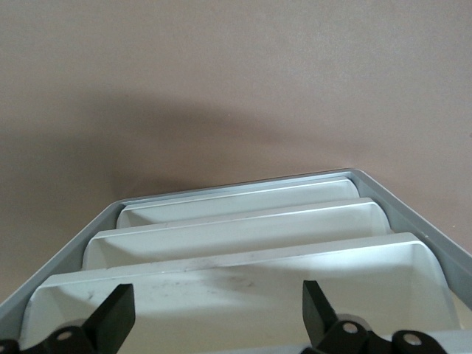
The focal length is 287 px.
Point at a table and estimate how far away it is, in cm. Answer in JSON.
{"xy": [236, 140], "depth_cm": 30.6}
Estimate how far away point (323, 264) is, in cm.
17.1
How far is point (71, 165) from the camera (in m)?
0.318
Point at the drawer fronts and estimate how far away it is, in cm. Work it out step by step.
Position in the image: (217, 305)
Edge pixels: (23, 318), (444, 279)
Apparent size = √((444 - 23)² + (318 - 279)²) = 423 px
Real size ≈ 25.2 cm
Depth = focal length × real size / apparent size = 287 × 25.2 / 423 = 17.1 cm
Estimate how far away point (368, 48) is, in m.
0.272
